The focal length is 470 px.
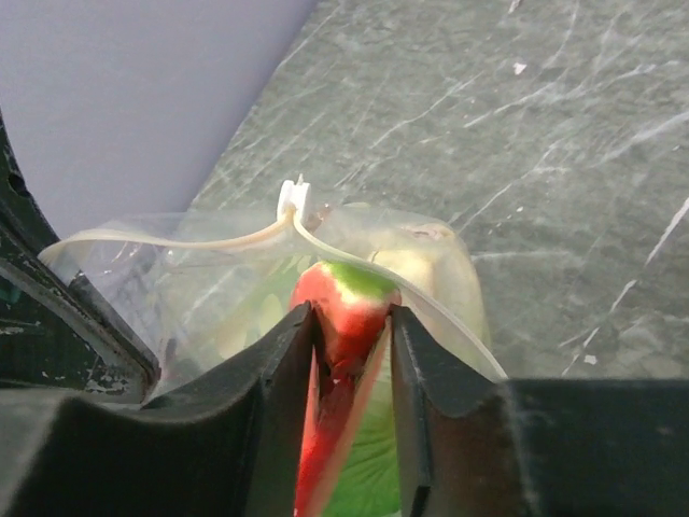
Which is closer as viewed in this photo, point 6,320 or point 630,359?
point 6,320

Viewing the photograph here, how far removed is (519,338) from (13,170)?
0.318 meters

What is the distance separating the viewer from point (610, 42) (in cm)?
36.5

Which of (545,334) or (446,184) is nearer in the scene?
(545,334)

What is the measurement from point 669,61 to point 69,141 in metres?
0.599

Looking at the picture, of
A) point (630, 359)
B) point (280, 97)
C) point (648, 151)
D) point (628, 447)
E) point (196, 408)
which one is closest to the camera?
point (628, 447)

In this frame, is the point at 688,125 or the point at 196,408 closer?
the point at 196,408

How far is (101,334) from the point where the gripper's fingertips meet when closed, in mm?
82

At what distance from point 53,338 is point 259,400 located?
110mm

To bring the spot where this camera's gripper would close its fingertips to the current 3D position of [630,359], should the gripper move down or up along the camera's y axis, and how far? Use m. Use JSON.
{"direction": "down", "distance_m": 0.049}

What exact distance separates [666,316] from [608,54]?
215 mm

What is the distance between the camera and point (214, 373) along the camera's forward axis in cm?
9.2

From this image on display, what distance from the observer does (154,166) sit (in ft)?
2.048

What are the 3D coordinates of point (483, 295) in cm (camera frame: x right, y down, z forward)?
(11.3, 3.0, 37.1)

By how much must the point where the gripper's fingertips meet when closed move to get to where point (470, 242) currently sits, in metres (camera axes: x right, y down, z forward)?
(0.104, -0.031, 0.242)

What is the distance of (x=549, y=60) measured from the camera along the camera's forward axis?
39.2 centimetres

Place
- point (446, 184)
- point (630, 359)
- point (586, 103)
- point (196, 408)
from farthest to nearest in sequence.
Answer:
point (446, 184), point (586, 103), point (630, 359), point (196, 408)

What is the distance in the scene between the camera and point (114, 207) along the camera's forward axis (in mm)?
623

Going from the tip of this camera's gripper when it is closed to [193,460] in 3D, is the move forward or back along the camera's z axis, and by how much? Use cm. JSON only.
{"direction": "back", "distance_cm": 9.7}

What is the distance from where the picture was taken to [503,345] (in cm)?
35.1

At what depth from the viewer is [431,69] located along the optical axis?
1.532ft

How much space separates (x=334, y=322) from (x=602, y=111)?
0.323 m

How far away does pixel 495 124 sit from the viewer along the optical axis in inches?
16.02

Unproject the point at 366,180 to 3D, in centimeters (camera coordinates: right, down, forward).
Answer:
(2.3, -8.0, 47.8)

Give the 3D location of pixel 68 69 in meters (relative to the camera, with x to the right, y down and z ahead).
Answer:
(-0.295, -0.202, 0.513)

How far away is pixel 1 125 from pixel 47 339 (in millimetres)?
74

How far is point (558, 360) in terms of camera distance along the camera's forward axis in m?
0.326
